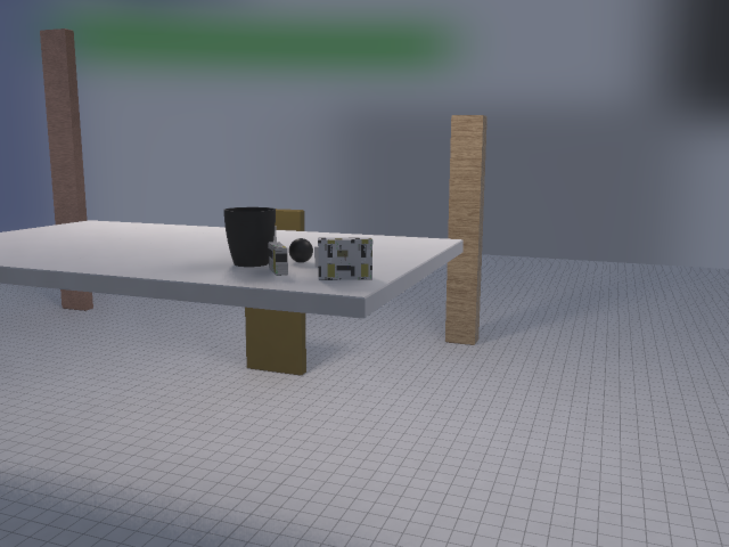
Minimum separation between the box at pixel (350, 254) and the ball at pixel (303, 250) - 12.0 cm
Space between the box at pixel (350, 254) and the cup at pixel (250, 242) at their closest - 12.9 cm
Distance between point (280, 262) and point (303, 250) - 10.6 cm
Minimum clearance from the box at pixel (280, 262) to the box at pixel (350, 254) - 5.2 cm
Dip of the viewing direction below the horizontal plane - 11 deg
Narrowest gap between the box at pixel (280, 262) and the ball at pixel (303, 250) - 3.8 cm
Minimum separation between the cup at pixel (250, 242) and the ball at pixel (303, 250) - 2.9 cm
